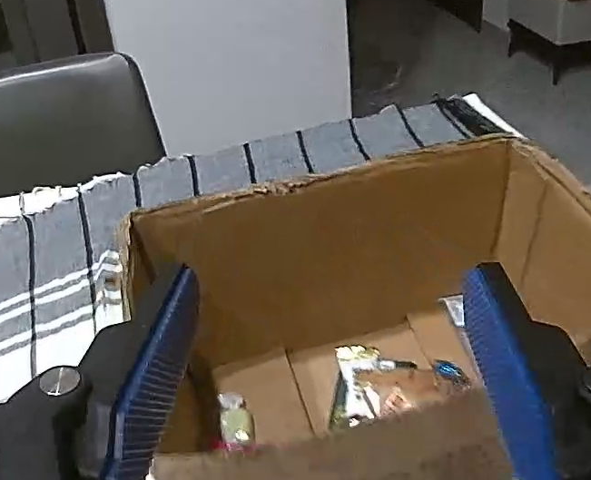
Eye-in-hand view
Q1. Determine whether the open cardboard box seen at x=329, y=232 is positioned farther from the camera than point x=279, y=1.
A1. Nope.

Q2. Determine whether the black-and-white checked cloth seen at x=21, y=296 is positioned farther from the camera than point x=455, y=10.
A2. Nope.

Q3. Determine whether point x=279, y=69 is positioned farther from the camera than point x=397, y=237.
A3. Yep.

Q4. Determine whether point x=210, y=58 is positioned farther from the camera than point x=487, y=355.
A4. Yep.

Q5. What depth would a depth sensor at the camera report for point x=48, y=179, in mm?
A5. 611 millimeters.

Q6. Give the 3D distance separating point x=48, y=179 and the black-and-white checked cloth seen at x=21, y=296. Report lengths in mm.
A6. 198 millimeters.

